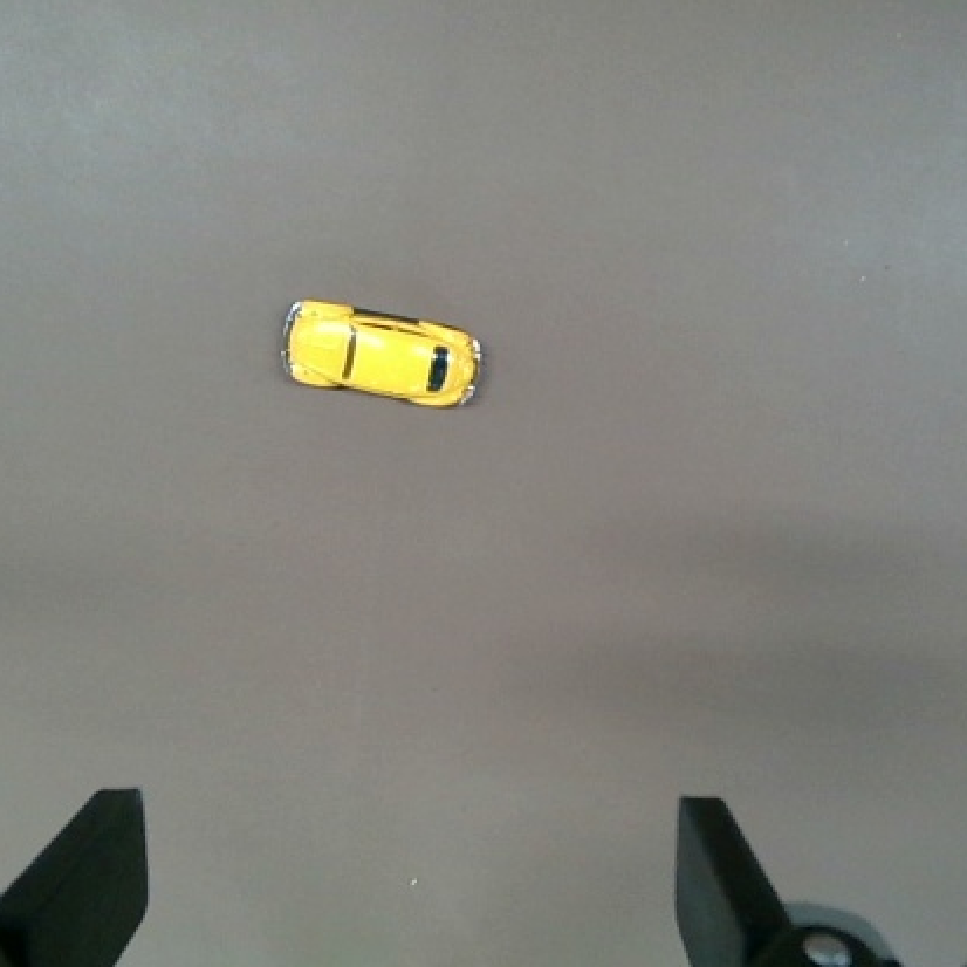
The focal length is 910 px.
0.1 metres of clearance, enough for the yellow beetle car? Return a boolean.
True
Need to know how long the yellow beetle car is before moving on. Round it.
~0.11 metres.
